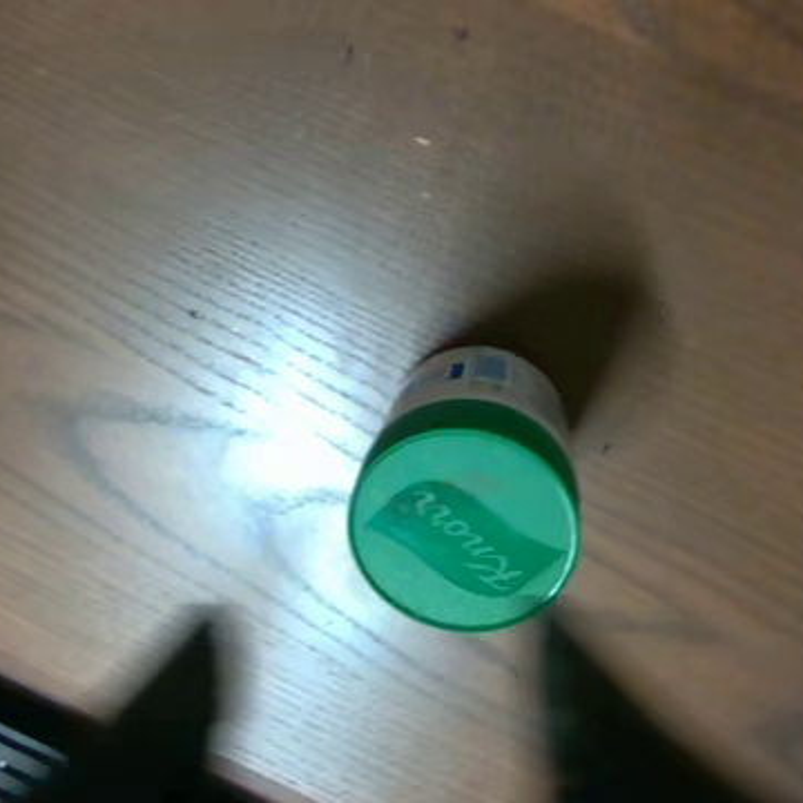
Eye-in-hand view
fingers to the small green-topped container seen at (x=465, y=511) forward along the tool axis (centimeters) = 9.7
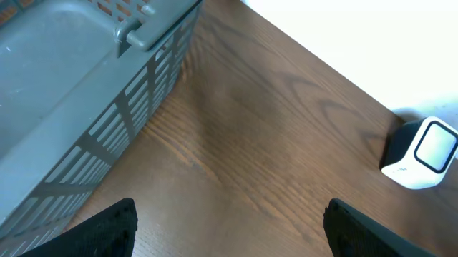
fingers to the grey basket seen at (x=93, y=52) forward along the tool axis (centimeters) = 29.9
